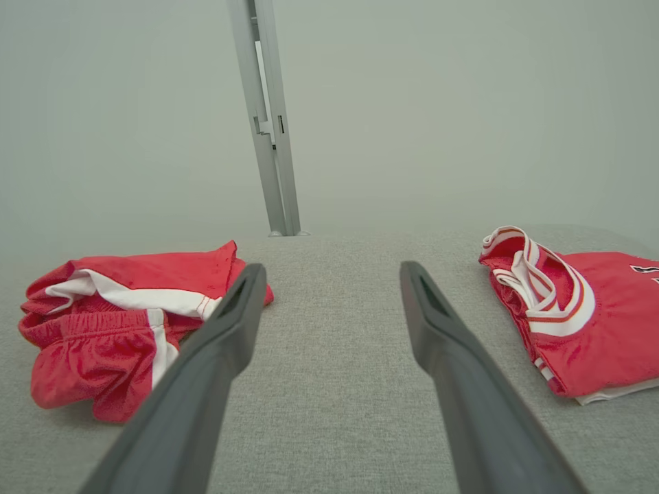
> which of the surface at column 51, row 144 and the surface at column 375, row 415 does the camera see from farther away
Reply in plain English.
The surface at column 51, row 144 sits farther back.
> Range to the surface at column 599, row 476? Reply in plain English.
Roughly 0.186 metres from the viewpoint.
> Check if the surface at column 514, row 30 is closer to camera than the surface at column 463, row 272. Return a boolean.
false
